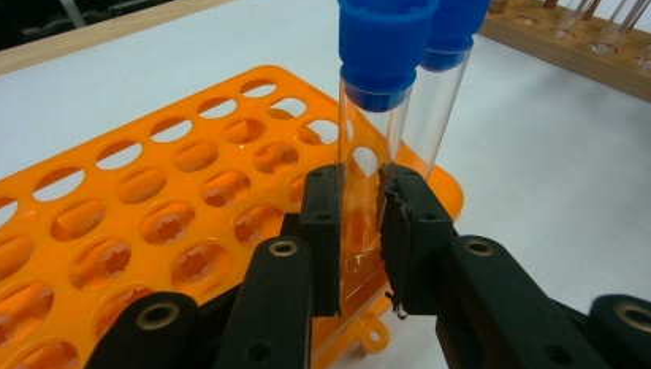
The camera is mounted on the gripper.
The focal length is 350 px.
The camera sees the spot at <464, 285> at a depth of 6.1 centimetres.
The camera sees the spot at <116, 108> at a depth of 23.6 centimetres.
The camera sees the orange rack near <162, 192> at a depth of 12.4 centimetres.
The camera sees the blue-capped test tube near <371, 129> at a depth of 6.3 centimetres.
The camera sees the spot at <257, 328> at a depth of 5.1 centimetres.
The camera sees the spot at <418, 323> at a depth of 13.8 centimetres.
